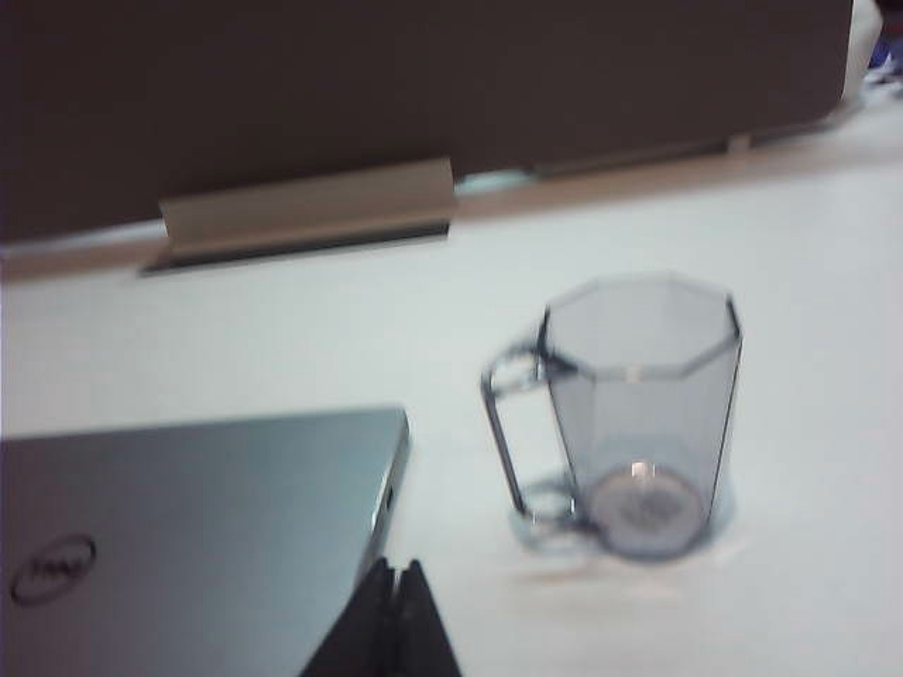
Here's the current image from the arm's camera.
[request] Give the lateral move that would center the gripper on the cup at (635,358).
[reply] Estimate: 0.09 m to the right.
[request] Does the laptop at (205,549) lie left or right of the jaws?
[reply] left
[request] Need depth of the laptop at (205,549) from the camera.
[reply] The laptop at (205,549) sits about 0.32 m away.
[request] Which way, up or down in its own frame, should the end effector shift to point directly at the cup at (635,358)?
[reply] To aim directly at the cup at (635,358), the end effector must shift, in its own frame, down.
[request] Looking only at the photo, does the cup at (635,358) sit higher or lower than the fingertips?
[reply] In the photo, the cup at (635,358) appears higher than the fingertips.
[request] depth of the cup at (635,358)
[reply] I'd say 0.31 m.
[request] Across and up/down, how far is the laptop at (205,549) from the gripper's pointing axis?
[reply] You'd move 0.12 m to the left and 0.17 m down.
